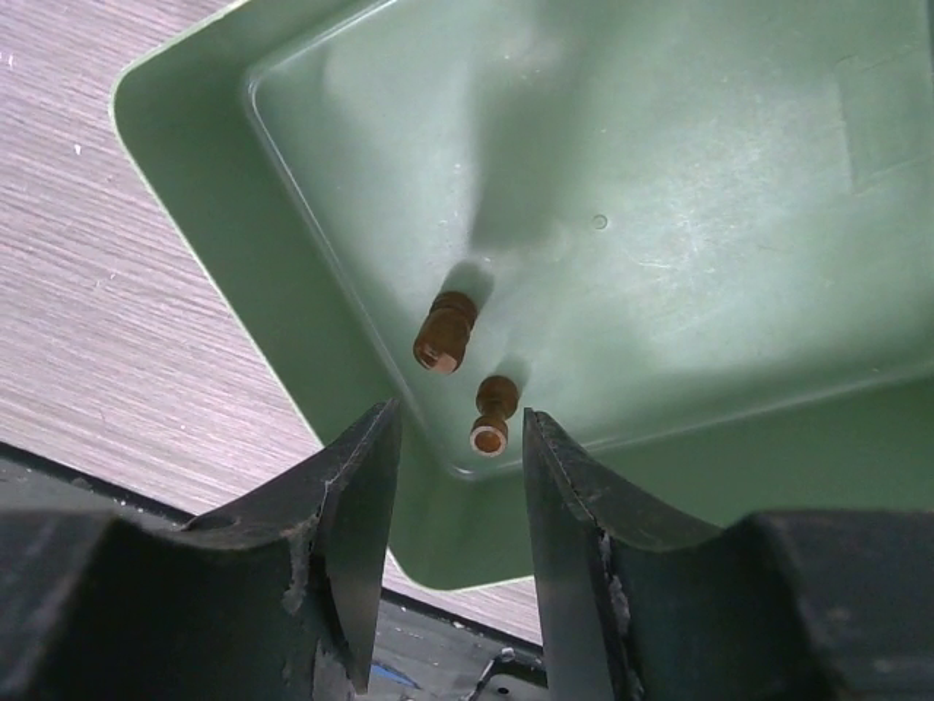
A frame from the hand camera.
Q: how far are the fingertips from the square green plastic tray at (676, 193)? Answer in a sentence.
The gap between the jaw tips and the square green plastic tray is about 0.101 m.
